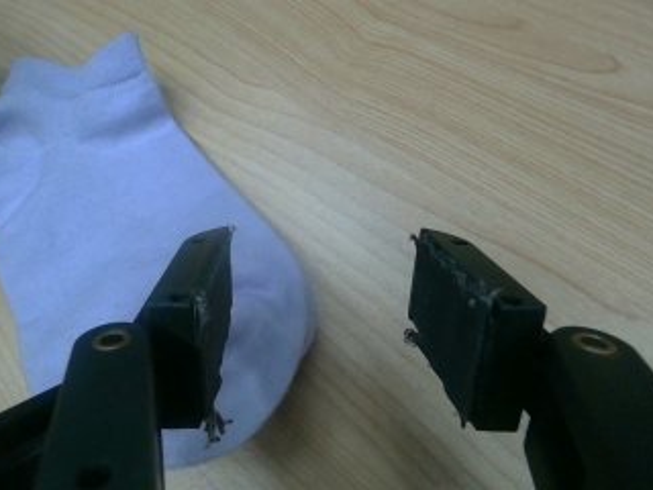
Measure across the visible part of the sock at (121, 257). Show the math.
Physical span ≈ 9.2 cm
Edges: (16, 335), (226, 180)
Span in the image = √((226 - 16)² + (335 - 180)²) = 261 px
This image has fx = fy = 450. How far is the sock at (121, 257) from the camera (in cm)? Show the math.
Depth = focal length · physical span / span in the image = 450 · 9.2 / 261 = 15.9 cm
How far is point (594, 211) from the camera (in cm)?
15.1
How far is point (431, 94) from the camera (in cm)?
18.1
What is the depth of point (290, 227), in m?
0.16
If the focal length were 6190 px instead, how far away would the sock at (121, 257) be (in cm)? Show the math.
Depth = focal length · physical span / span in the image = 6190 · 9.2 / 261 = 218.2 cm
